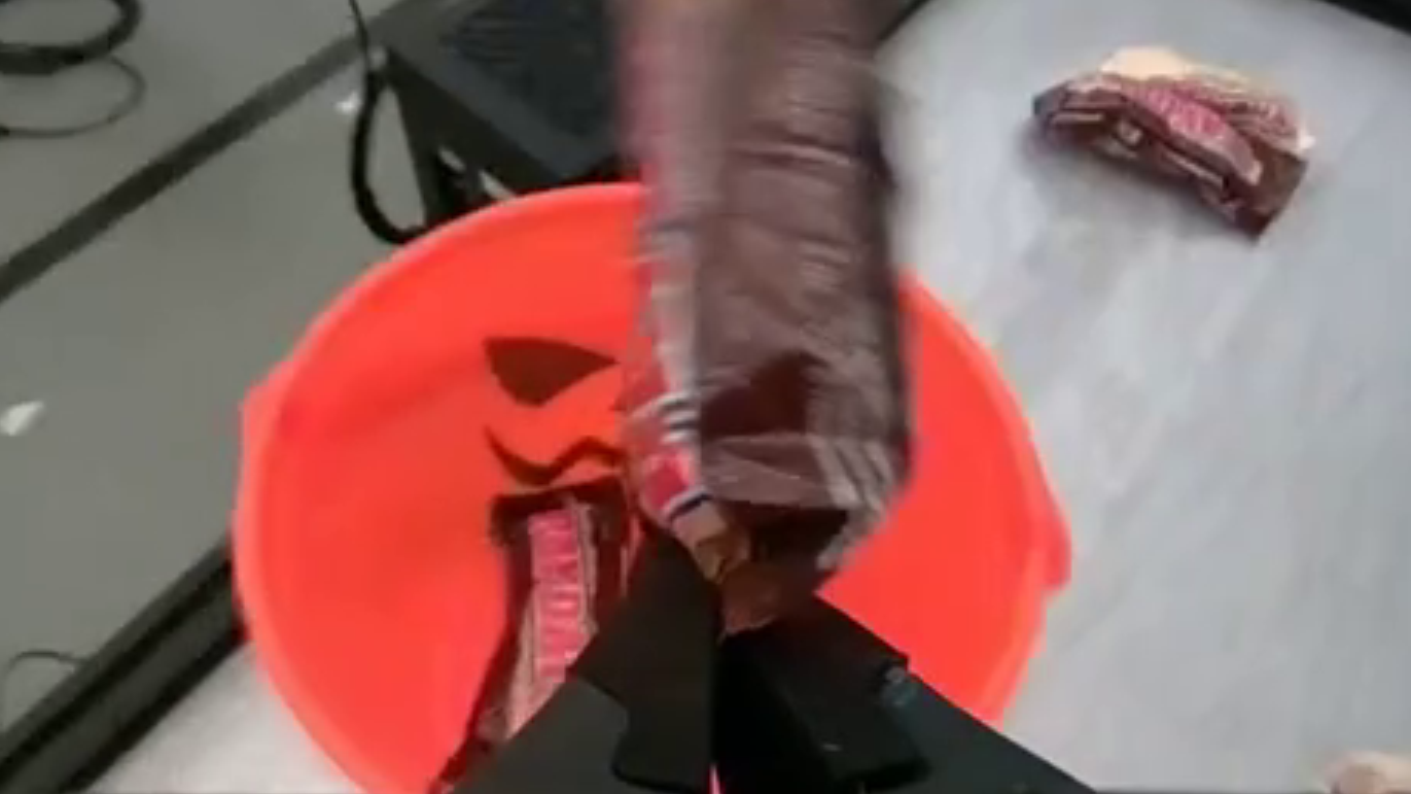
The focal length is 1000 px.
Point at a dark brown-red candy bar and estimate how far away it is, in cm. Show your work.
Position in the image: (1162, 112)
Edge pixels: (1086, 75), (1298, 181)
Size in the image = √((1298 - 1086)² + (181 - 75)²) = 237 px
Actual size ≈ 8.9 cm
Distance = focal length · actual size / size in the image = 1000 · 8.9 / 237 = 37.6 cm
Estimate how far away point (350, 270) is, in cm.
146.8
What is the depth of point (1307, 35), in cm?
43.9
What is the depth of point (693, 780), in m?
0.060
